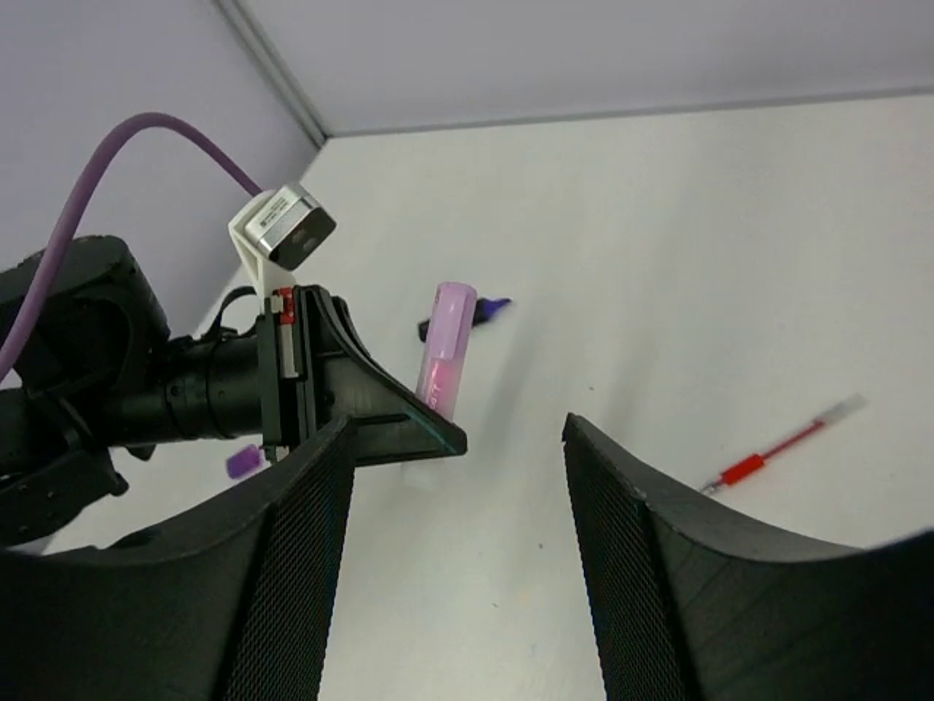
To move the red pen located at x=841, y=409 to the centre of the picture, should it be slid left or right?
Left.
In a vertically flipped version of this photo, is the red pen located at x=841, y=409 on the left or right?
Right.
